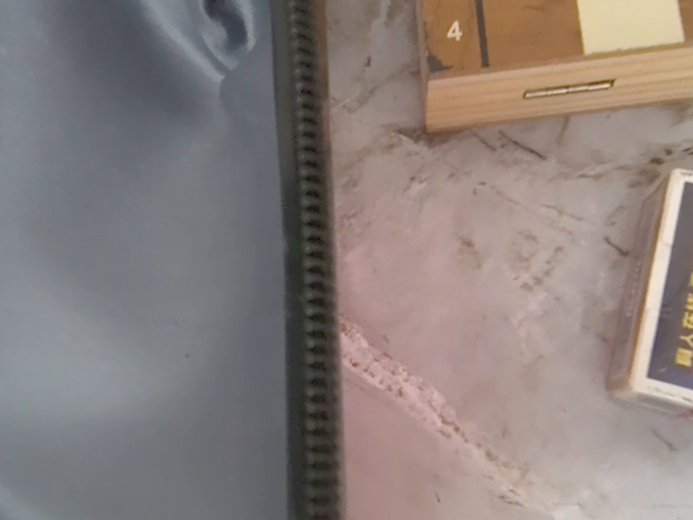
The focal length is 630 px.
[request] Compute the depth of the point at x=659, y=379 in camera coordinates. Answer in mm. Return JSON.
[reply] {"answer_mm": 165}
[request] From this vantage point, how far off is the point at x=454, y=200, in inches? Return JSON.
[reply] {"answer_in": 8.1}
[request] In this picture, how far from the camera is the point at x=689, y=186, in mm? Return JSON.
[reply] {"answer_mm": 179}
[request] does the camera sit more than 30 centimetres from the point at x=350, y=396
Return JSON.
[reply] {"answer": false}
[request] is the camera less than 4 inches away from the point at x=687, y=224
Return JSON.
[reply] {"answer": false}
